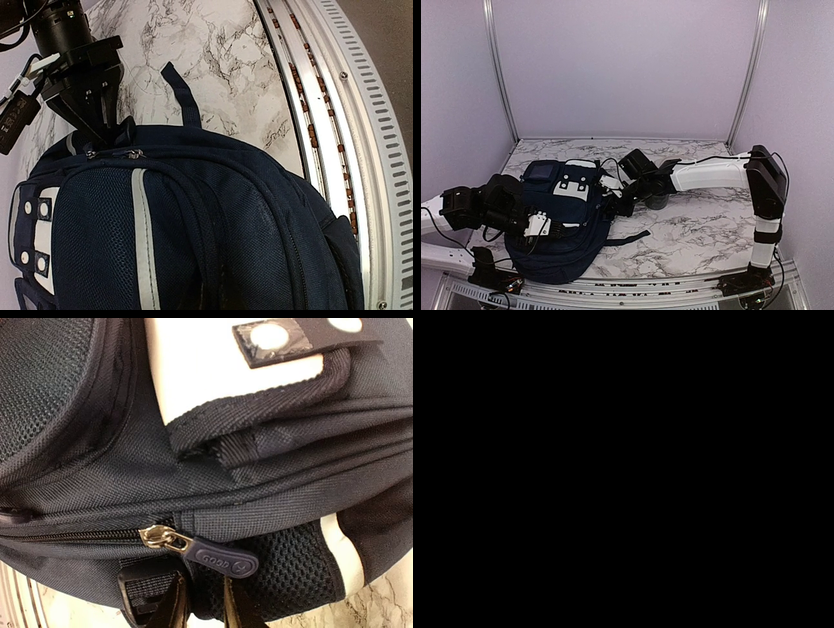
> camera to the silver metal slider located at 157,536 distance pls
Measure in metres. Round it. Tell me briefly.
Estimated at 0.08m.
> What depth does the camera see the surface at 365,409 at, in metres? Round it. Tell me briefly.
0.06m or so.
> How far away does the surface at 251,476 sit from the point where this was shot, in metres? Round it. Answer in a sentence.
The surface at 251,476 sits about 0.07m away.
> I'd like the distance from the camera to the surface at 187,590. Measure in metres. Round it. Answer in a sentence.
It's roughly 0.08m from the lens.
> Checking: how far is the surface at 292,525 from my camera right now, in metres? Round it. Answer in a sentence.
That's 0.08m.
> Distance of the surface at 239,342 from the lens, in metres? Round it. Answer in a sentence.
Its depth is about 0.07m.
